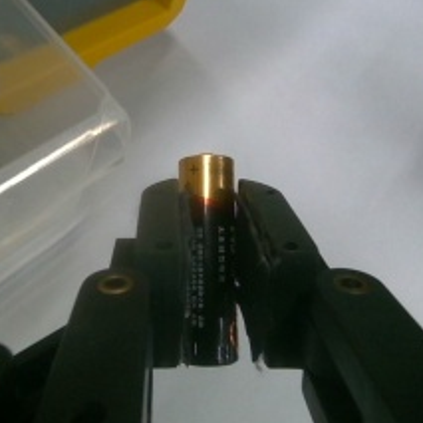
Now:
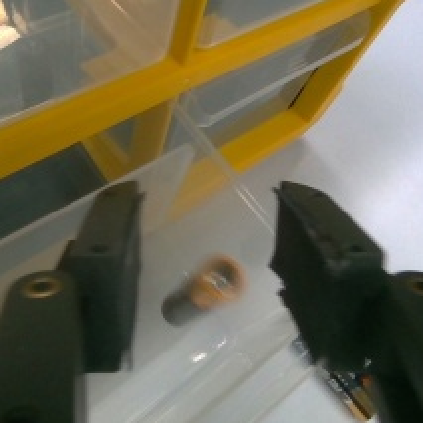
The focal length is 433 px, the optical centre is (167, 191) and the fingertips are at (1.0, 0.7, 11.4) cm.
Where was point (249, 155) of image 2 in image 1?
[102, 41]
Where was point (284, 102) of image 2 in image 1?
out of view
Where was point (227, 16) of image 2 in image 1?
out of view
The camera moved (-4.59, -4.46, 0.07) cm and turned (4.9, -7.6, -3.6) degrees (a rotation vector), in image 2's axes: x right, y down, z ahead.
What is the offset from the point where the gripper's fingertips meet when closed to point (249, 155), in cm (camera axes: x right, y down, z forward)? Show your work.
Same point in image 1: (102, 41)
Lens distortion: small
With the camera's turn undone = (102, 41) rotated by (-4.9, 7.6, 3.6) degrees = (169, 81)
Parallax in x = 169 - 249 = -80 px
Pixels from centre = 169 - 167 = 2 px
Depth = (focal length * move right - pixels from centre * move ahead) / parallax = (433 * (-4.59) - 2 * 0.07) / (-80) = (-1987.47 - 0.14) / (-80) = -1987.61 / (-80) = 24.8 cm
Right of the camera = (x - centre x) * depth / focal length = (249 - 167) * 24.8 / 433 = 4.7 cm
Down from the camera = (y - centre y) * depth / focal length = (155 - 191) * 24.8 / 433 = -2.1 cm
Offset = (right, down, depth) - fingertips = (4.7, -2.1, 24.8) - (1.0, 0.7, 11.4) = (3.7, -2.8, 13.4) cm
Between the fingers? no
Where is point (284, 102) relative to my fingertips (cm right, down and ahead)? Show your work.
Same point in image 1: out of view, so can't triangulate
Depth by eye ≈ 26.0 cm
Right of the camera = (x - centre x) * depth / focal length = (284 - 167) * 26.0 / 433 = 7.0 cm
Down from the camera = (y - centre y) * depth / focal length = (102 - 191) * 26.0 / 433 = -5.3 cm
Offset = (right, down, depth) - fingertips = (7.0, -5.3, 26.0) - (1.0, 0.7, 11.4) = (6.0, -6.0, 14.6) cm
Between the fingers? no
